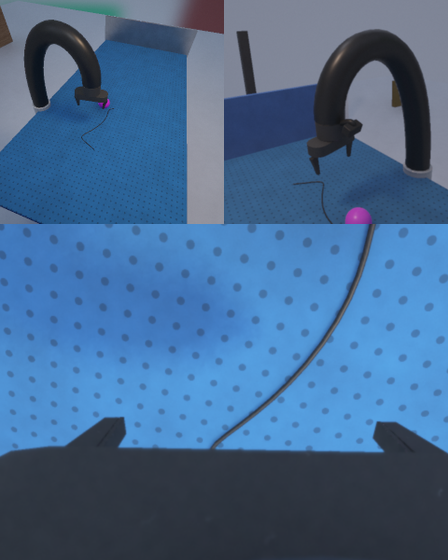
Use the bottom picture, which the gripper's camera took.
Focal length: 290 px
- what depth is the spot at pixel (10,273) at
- roughly 8.2 inches
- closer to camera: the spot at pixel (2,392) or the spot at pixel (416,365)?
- the spot at pixel (416,365)
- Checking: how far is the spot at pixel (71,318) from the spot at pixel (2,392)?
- roughly 3.9 inches
